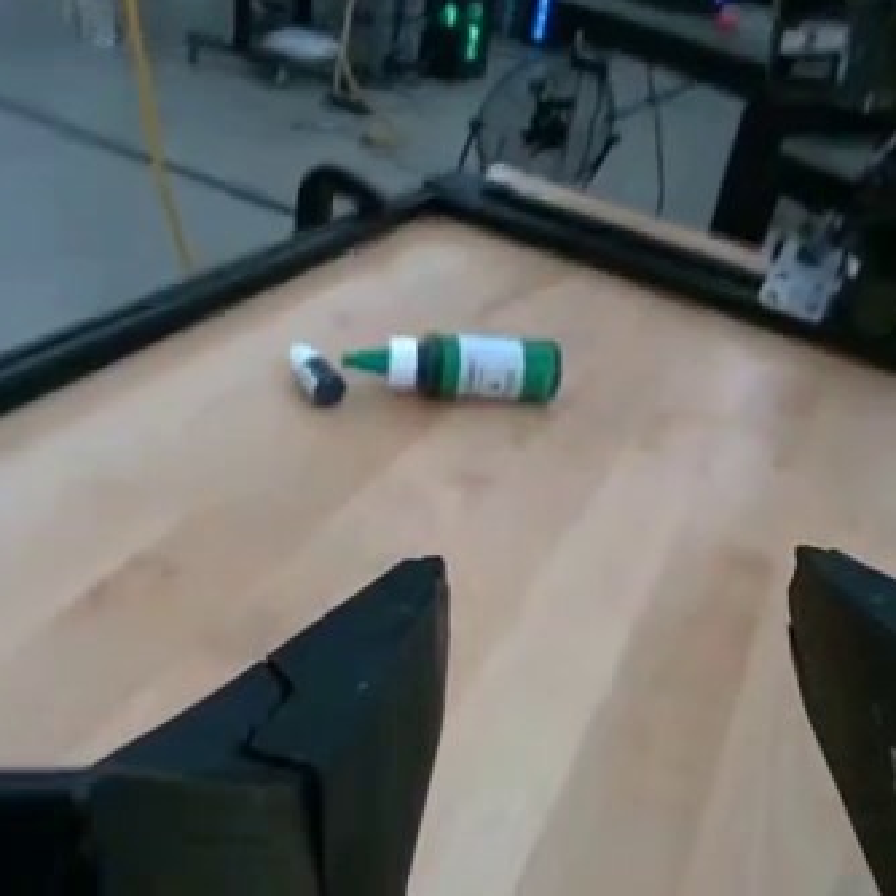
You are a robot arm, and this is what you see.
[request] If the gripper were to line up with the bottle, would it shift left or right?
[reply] To grasp the bottle, the jaws have to slide left.
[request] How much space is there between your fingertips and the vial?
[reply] The Euclidean distance from the gripper fingertips to the vial is 376 millimeters.
